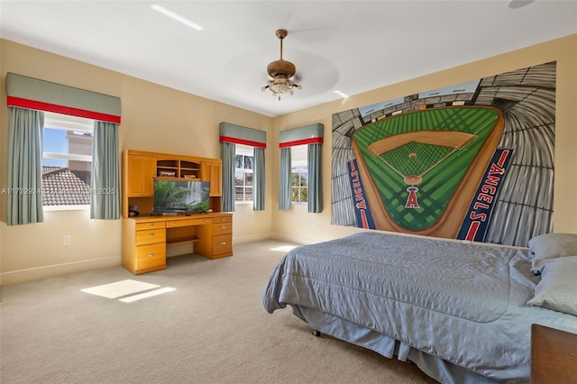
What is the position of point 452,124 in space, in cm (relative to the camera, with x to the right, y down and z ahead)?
(222, -91, 353)

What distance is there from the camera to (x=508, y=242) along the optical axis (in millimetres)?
3102

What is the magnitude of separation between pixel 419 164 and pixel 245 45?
2840mm

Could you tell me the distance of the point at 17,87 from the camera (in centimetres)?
297

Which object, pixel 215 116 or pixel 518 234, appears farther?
pixel 215 116

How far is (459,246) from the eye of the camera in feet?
8.29

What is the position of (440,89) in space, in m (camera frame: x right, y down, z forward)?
(2.11, -1.42, 3.62)

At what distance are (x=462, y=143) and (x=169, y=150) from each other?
4.37m

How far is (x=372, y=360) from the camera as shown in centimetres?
178

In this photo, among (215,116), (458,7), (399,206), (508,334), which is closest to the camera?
(508,334)

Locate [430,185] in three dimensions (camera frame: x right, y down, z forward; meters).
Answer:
(2.01, -0.10, 3.69)

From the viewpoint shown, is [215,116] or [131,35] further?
[215,116]

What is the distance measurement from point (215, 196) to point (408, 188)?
3245mm

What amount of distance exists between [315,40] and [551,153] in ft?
9.54

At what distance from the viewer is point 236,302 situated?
105 inches

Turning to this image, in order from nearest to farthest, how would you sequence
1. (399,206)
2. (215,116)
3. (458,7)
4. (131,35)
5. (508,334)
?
(508,334) → (458,7) → (131,35) → (399,206) → (215,116)

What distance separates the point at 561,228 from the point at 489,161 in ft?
3.23

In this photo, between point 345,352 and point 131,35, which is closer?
point 345,352

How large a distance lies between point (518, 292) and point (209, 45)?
3537mm

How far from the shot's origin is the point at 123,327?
2143mm

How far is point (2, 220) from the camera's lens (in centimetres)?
300

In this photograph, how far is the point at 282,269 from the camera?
2207 millimetres

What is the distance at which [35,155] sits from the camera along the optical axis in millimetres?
3109
